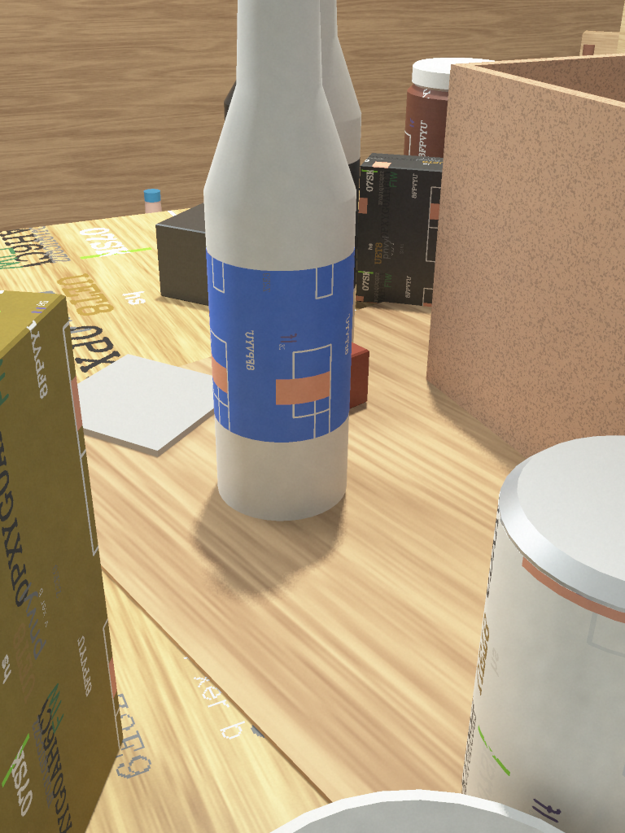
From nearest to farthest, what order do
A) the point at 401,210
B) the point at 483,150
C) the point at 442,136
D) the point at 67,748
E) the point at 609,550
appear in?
the point at 609,550, the point at 67,748, the point at 483,150, the point at 401,210, the point at 442,136

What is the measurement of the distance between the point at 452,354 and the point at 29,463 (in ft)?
1.04

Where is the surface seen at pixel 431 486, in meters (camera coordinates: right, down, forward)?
(0.056, 0.032, 0.424)

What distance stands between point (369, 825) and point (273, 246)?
0.661 feet

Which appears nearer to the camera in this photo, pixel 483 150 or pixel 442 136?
pixel 483 150

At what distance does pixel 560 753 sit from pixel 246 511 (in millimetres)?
207

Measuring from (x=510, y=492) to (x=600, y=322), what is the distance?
17.9 cm

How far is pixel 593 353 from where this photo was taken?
0.39 m

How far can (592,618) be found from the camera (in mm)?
197

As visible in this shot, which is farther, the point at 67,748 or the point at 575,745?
the point at 67,748

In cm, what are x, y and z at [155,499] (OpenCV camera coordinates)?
(-7.1, 3.7, 41.3)

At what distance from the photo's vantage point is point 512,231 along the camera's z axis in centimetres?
42.1

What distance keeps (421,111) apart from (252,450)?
399 millimetres

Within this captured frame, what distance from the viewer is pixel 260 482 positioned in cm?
39.1

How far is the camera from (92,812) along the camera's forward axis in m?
0.27

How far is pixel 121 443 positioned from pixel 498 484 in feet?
0.61

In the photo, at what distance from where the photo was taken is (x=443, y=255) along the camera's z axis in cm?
47.8

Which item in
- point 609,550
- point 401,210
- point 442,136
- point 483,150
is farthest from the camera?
point 442,136

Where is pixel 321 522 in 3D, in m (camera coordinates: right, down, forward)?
(0.004, 0.046, 0.398)

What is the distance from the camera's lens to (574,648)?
0.666 feet

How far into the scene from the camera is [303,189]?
33.2cm

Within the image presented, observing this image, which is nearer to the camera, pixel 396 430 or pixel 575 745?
pixel 575 745

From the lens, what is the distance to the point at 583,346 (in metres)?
0.39
